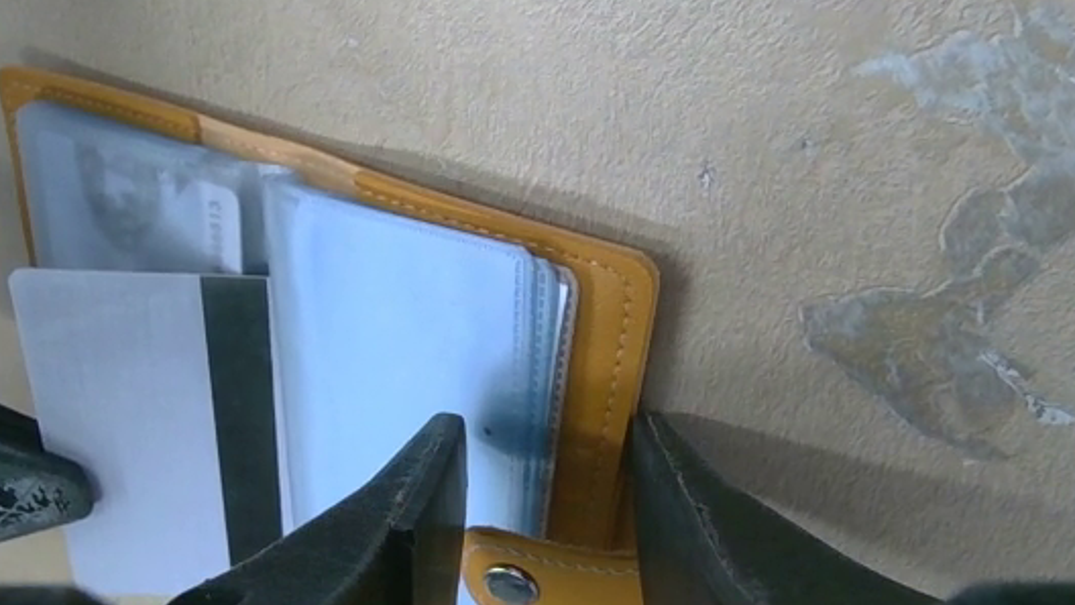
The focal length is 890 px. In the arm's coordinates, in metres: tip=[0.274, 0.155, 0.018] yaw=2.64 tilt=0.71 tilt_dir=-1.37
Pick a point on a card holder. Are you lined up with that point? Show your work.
Card holder: pixel (613, 273)
Spot straight below the gripper: (546, 429)
Error right in the image ≈ 0.010 m
Error up in the image ≈ 0.027 m
Image right, in the arm's axes = (cos(yaw), sin(yaw)) = (cos(2.64), sin(2.64)) = (-0.877, 0.481)
Image up, in the arm's axes = (-sin(yaw), cos(yaw)) = (-0.481, -0.877)
Move = error right × image right + error up × image up = 0.010 × (-0.877, 0.481) + 0.027 × (-0.481, -0.877) = (-0.022, -0.019) m
New position = tip + move = (0.274, 0.155) + (-0.022, -0.019) = (0.252, 0.136) m
Length of the move = √((-0.022)² + (-0.019)²) = 0.029 m
Lined up (within 0.02 m)? 0.029 ≥ 0.02, so no
